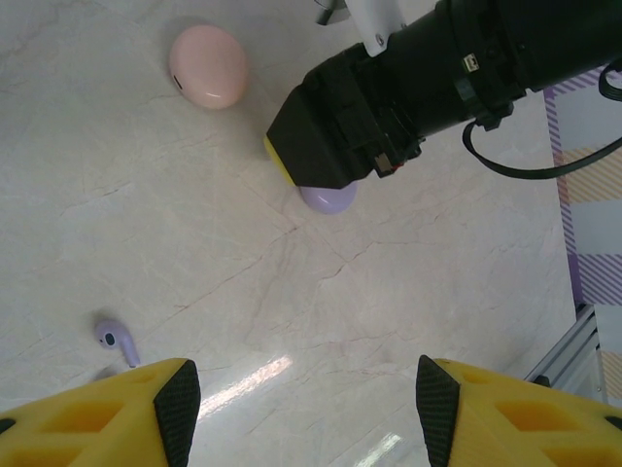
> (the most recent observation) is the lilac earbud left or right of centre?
left
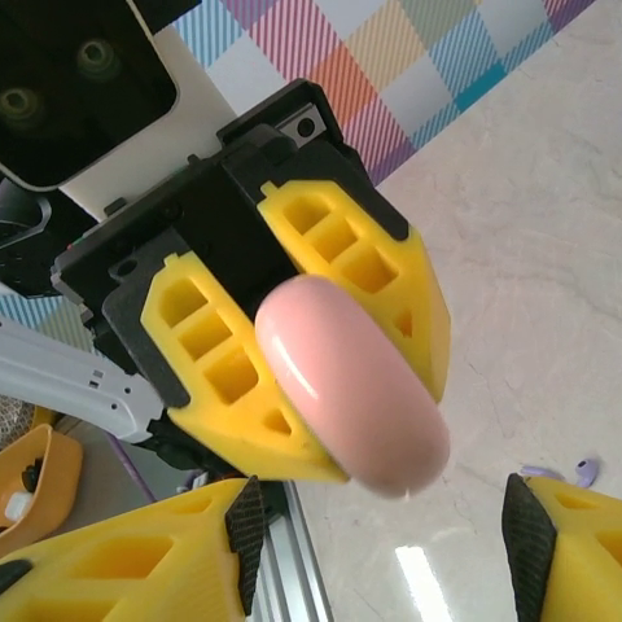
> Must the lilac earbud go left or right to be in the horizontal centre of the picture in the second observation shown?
left
